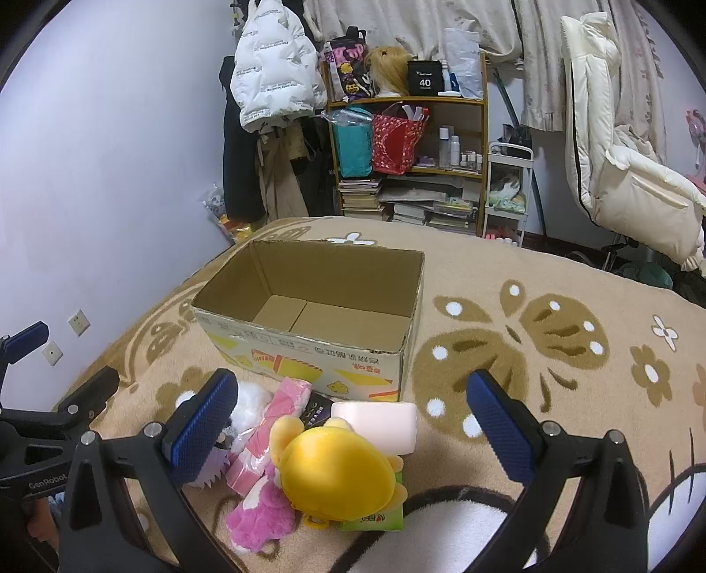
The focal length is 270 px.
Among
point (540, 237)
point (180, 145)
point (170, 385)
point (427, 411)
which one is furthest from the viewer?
point (540, 237)

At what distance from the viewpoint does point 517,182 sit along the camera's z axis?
0.944 meters

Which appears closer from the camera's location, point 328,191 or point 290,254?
point 290,254

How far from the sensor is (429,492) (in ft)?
0.657

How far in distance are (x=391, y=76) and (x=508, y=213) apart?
30.37 inches

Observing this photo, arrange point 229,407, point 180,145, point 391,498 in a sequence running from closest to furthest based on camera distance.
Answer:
point 229,407 < point 391,498 < point 180,145

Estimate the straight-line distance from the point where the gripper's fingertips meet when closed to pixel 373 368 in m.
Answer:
0.103

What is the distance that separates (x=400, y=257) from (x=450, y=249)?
0.850ft

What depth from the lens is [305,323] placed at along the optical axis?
38.9cm

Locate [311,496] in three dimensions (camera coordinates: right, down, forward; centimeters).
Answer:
(-2.9, 14.4, 15.1)

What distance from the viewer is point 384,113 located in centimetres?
93.7

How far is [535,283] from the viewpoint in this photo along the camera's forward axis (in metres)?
0.409

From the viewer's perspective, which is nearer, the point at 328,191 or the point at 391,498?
the point at 391,498

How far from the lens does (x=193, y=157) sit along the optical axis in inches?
41.10

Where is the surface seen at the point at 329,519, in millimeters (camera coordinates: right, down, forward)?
(-17, 173, 154)

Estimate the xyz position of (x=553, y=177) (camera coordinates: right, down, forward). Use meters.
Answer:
(1.014, -0.581, 1.003)

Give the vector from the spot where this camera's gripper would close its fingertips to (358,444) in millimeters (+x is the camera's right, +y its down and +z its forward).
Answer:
(3, 68, 39)

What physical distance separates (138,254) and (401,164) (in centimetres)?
123.7

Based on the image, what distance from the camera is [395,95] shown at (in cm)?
93.6

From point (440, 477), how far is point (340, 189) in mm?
1226

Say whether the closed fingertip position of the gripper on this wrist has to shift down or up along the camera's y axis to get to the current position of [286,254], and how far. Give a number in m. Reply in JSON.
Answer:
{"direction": "up", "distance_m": 0.090}

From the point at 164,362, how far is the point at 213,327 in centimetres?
17.3

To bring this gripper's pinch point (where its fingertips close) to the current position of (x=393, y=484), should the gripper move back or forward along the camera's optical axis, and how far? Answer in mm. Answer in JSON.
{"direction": "forward", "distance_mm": 32}

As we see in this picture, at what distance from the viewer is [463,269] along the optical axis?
46.4 cm

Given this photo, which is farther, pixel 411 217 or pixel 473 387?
pixel 411 217

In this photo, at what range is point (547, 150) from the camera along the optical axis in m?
0.940

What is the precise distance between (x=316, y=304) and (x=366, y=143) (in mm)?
907
